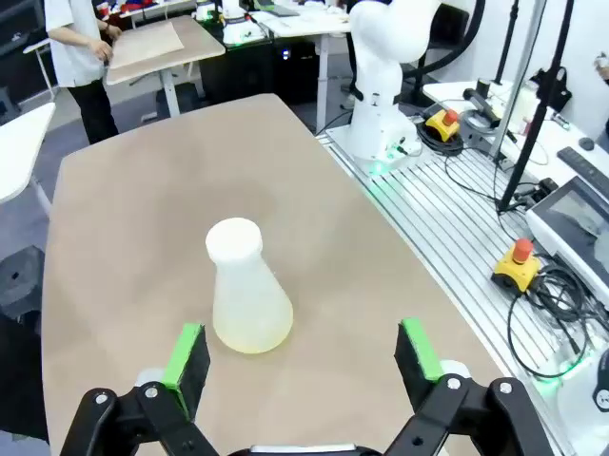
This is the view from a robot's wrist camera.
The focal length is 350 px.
Give a pixel on the flask, and its distance along the optical axis in millimetres. Not visible? Then just say 'none'.
Answer: (248, 300), 344 millimetres
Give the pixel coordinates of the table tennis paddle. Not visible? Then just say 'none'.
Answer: none
